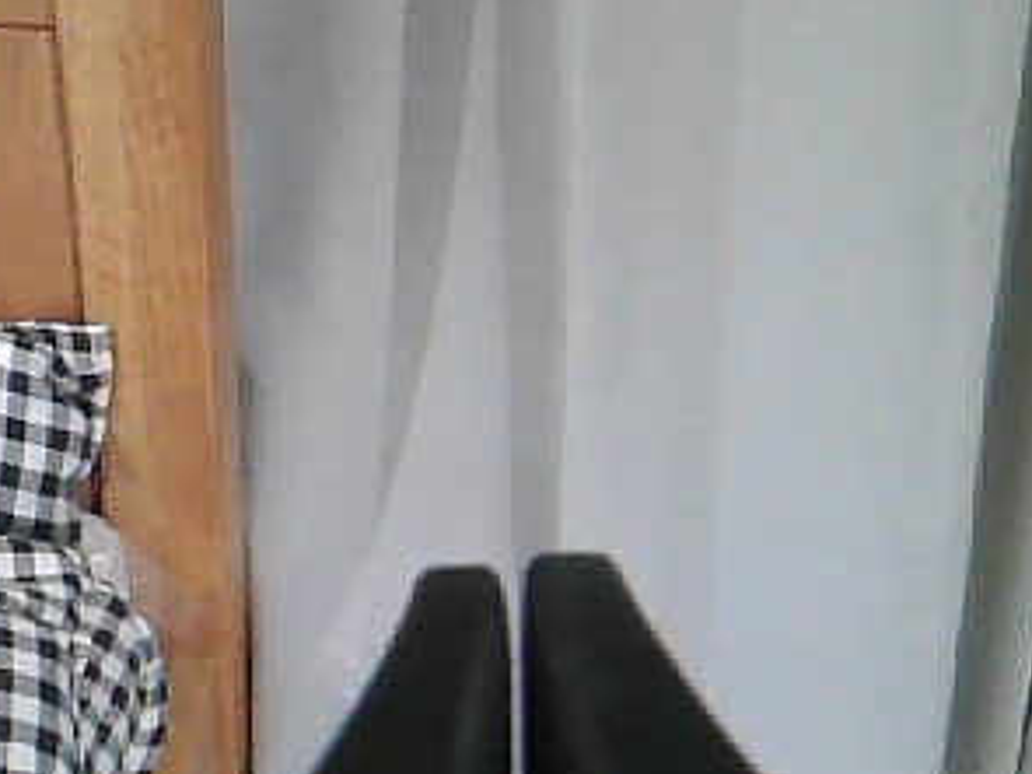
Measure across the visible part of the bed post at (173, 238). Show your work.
Real size ~ 7.0 cm
Opposite edges: (77, 243), (227, 236)
Size in pixels = sqrt((227 - 77)**2 + (243 - 236)**2) = 150 px
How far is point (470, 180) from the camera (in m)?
0.90
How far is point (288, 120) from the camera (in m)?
0.90
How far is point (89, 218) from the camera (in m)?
0.80
